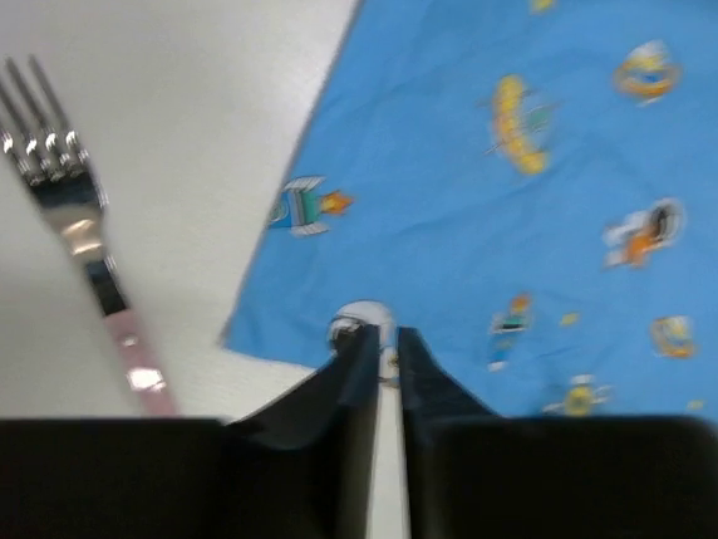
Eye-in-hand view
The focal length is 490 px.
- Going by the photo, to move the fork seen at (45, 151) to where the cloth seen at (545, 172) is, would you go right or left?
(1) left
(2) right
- (2)
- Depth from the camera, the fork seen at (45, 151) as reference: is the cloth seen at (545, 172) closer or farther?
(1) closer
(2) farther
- (2)
